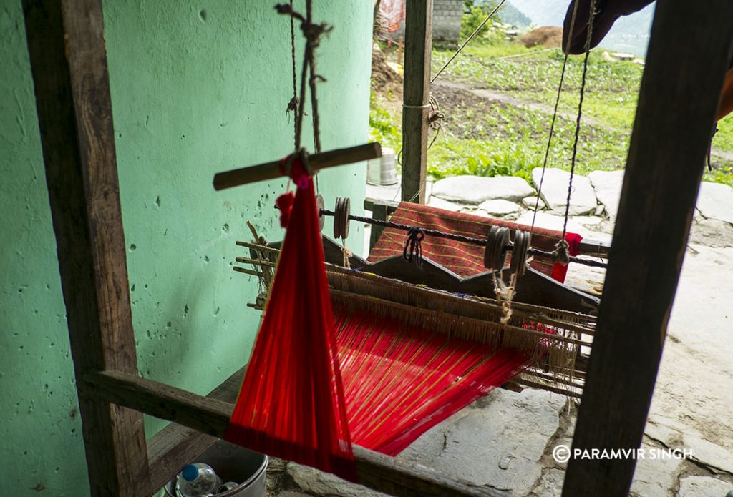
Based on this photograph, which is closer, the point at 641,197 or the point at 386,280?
the point at 641,197

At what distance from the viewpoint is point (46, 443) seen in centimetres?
167

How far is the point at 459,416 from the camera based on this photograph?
2709 millimetres

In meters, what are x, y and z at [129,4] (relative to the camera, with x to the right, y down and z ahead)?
(-0.67, -0.69, 1.67)

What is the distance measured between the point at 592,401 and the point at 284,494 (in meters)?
1.60

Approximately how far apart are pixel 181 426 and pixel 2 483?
509 millimetres

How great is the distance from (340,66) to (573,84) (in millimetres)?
8861

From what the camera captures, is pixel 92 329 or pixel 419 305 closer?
pixel 92 329

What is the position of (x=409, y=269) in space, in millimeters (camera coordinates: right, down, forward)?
(128, 64, 1760)

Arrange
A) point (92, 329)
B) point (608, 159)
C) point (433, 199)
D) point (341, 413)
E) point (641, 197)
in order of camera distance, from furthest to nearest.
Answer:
point (608, 159) → point (433, 199) → point (92, 329) → point (341, 413) → point (641, 197)

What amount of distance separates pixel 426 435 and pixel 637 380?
1.70m

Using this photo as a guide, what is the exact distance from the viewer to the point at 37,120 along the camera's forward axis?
145cm

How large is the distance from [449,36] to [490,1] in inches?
151

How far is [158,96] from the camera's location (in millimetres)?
1823

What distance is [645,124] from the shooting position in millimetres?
890

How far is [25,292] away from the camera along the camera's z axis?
153 centimetres

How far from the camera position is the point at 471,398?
4.85 ft

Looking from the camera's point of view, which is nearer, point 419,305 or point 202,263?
point 419,305

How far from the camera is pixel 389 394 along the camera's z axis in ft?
4.97

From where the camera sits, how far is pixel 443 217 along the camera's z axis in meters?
2.38

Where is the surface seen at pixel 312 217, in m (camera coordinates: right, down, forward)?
(-0.10, -0.06, 1.04)

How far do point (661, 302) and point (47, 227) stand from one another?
1.45 meters

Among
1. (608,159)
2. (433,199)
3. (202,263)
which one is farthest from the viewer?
(608,159)
